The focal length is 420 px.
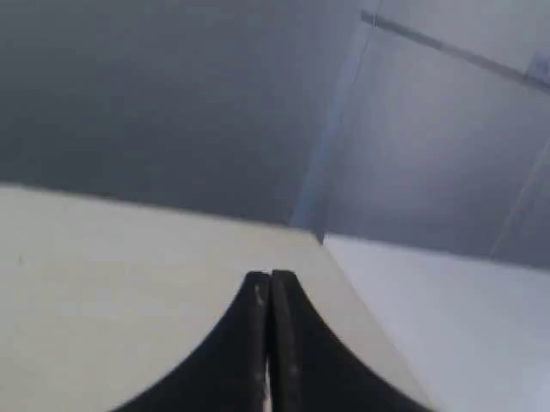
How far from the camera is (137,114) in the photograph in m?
0.688

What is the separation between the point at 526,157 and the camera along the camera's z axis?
91.6cm

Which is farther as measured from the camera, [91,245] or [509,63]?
[509,63]

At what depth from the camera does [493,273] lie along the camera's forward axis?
0.822 m

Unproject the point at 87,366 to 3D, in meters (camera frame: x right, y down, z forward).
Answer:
(-0.161, 0.154, 0.370)

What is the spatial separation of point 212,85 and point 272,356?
648 mm

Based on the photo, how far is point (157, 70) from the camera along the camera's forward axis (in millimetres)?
671

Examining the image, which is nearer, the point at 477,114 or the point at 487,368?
the point at 487,368

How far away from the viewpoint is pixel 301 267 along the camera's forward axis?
624 mm

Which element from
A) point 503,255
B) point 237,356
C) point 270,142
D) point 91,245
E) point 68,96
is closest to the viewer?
point 237,356

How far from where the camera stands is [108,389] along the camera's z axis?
34.9 centimetres

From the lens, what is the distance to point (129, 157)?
0.711 metres

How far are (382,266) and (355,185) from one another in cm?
19.0

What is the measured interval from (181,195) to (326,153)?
279mm

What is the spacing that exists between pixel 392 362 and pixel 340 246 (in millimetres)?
265

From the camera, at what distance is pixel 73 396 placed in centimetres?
33.4

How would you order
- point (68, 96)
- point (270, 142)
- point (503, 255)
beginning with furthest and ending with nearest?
point (503, 255), point (270, 142), point (68, 96)

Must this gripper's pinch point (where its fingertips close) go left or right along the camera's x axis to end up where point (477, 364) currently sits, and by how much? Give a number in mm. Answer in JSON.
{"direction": "right", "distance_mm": 254}

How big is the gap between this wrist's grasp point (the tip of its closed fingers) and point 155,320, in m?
0.356

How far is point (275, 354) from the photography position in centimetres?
9.1

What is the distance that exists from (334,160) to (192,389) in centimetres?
76.0

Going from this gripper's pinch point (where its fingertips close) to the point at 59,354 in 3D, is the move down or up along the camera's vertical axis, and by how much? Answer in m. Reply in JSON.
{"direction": "down", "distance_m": 0.115}

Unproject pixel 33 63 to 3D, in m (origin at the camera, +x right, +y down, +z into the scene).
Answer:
(-0.353, -0.183, 0.628)

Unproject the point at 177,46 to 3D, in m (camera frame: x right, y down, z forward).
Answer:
(-0.150, -0.220, 0.665)

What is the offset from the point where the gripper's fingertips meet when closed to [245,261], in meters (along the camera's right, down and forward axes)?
(-0.039, 0.072, 0.475)

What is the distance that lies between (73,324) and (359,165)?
0.575 metres

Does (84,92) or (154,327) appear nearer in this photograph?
(154,327)
